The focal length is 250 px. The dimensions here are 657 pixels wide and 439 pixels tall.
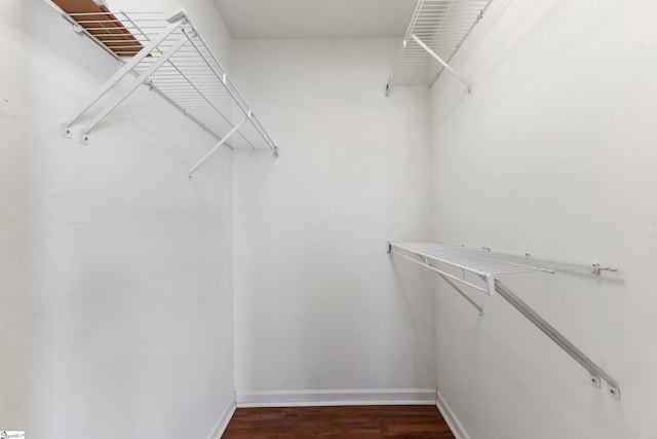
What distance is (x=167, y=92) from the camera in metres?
1.09

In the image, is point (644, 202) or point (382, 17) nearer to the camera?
point (644, 202)

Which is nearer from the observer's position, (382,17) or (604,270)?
(604,270)

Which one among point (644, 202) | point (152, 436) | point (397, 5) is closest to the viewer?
point (644, 202)

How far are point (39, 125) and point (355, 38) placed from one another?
194 centimetres

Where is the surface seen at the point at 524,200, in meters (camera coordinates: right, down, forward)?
(0.77, -0.07, 0.97)

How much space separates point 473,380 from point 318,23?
2.47 m

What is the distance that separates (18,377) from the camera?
1.87 ft

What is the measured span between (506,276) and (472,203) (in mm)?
426

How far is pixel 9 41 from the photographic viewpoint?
561 mm

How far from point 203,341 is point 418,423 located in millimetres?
1491

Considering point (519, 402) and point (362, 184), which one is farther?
point (362, 184)

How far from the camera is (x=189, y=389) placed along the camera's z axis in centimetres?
126

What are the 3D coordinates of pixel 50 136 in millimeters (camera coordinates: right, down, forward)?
(-727, -218, 646)

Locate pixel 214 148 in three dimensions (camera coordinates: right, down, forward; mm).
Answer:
(-621, -384, 1337)

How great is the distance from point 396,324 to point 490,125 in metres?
1.43

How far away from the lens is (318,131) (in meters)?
1.89

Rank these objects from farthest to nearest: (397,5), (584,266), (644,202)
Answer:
1. (397,5)
2. (584,266)
3. (644,202)

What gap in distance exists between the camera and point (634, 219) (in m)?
0.62

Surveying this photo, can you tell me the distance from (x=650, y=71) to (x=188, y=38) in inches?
45.2

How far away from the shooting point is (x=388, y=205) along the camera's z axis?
6.17 feet

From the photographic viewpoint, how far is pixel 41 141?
62 cm

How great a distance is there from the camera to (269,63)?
6.21ft
